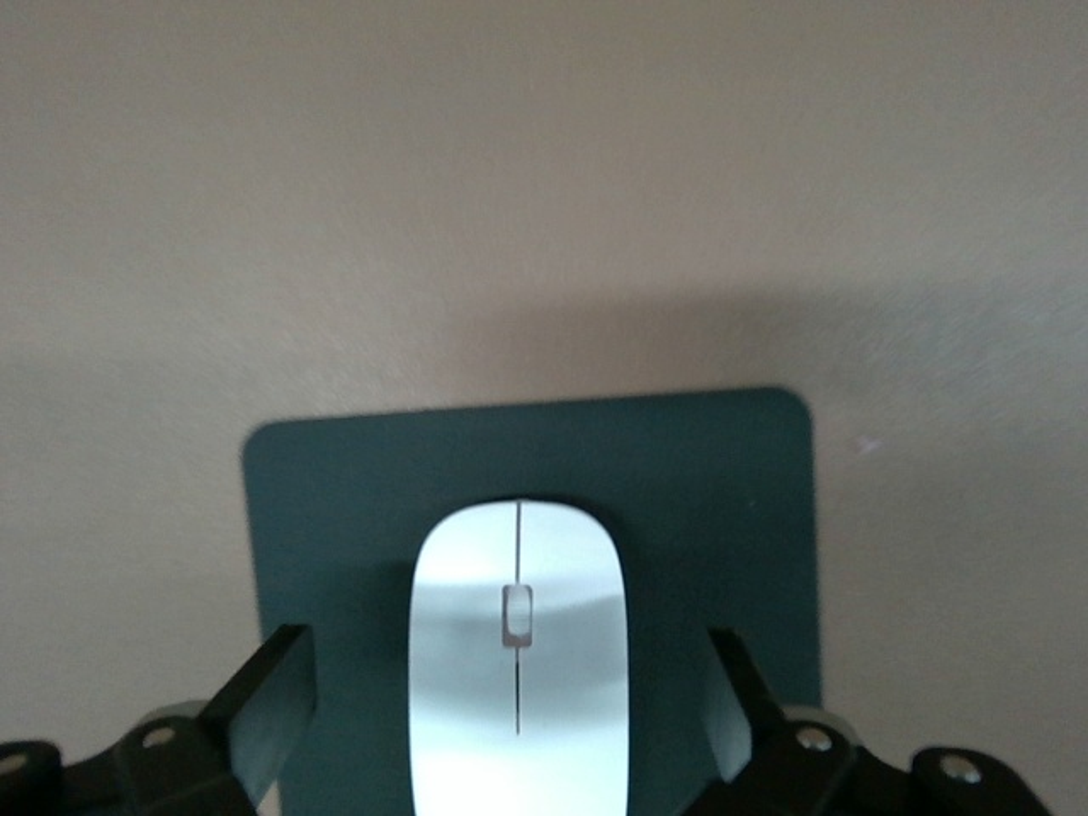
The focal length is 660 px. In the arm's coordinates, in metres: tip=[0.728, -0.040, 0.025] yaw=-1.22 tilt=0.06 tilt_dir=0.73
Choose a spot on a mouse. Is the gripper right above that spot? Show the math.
Mouse: pixel (519, 602)
Where the gripper would land: (511, 650)
Gap right in the picture ≈ 0.002 m
Gap up in the picture ≈ 0.012 m
Picture right, in the arm's axes = (cos(yaw), sin(yaw)) = (cos(-1.22), sin(-1.22)) = (0.344, -0.939)
Picture up, in the arm's axes = (-sin(yaw), cos(yaw)) = (0.939, 0.344)
Move = gap right × picture right + gap up × picture up = 0.002 × (0.344, -0.939) + 0.012 × (0.939, 0.344) = (0.012, 0.002) m
New position = tip + move = (0.728, -0.040) + (0.012, 0.002) = (0.740, -0.038) m
Length of the move = √(0.012² + 0.002²) = 0.012 m
Lined up (within 0.02 m)? 0.012 < 0.02, so yes
